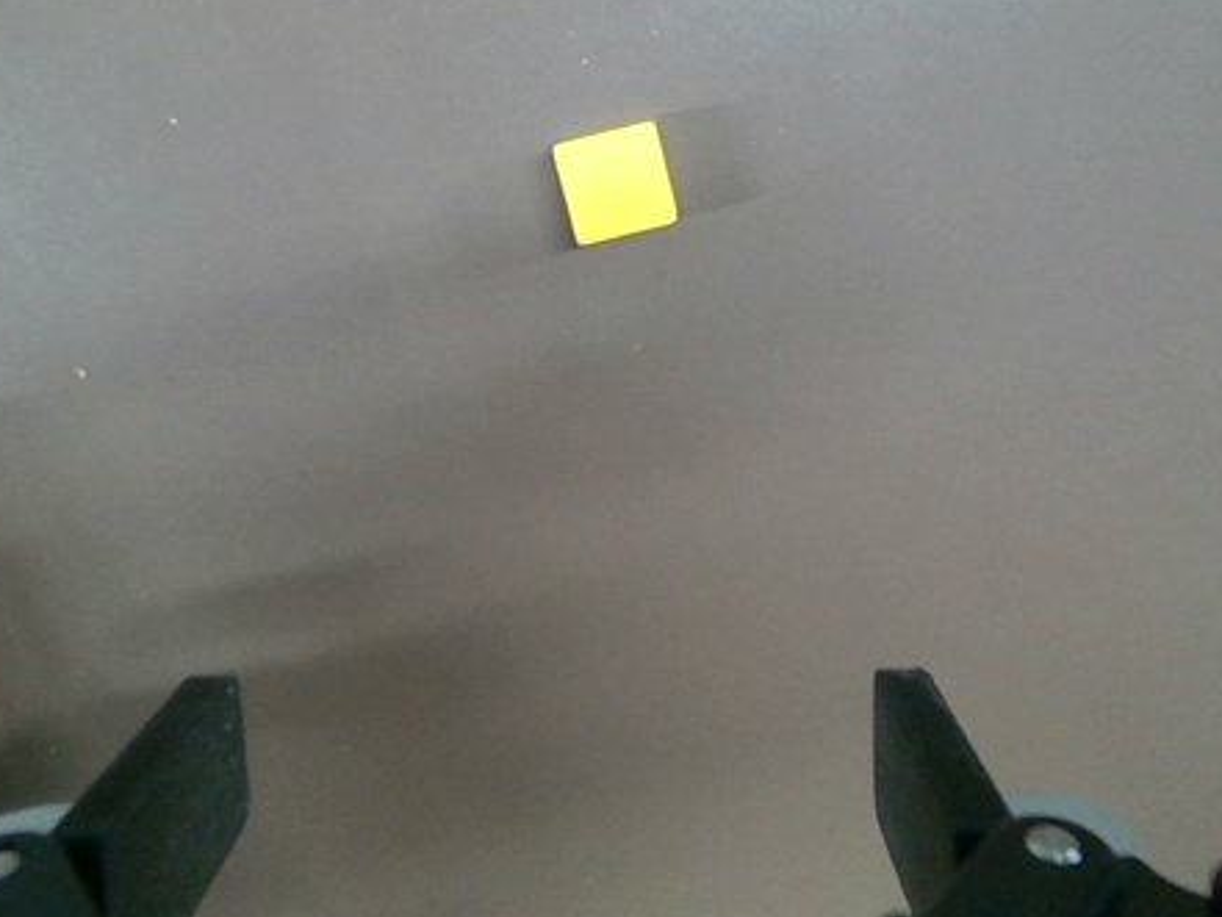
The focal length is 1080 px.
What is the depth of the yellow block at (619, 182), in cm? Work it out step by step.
Physical span: about 4.9 cm
Edges: (566, 196), (665, 171)
Span in pixels = sqrt((665 - 566)^2 + (196 - 171)^2) = 102 px
Depth = focal length * physical span / span in pixels = 1080 * 4.9 / 102 = 51.9 cm
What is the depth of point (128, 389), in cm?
58.7
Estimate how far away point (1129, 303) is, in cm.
55.4
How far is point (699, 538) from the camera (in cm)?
59.1
